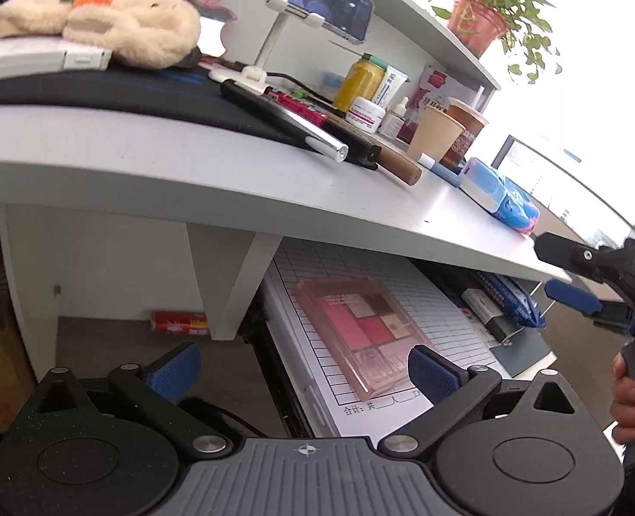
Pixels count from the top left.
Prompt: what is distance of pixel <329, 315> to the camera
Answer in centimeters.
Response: 19.6

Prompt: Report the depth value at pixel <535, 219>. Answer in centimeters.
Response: 49.1

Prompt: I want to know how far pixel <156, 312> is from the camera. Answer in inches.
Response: 34.4

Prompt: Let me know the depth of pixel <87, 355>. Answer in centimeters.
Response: 70.3

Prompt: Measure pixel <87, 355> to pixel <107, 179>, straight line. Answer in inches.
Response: 35.0

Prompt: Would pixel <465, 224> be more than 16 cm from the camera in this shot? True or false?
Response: True.

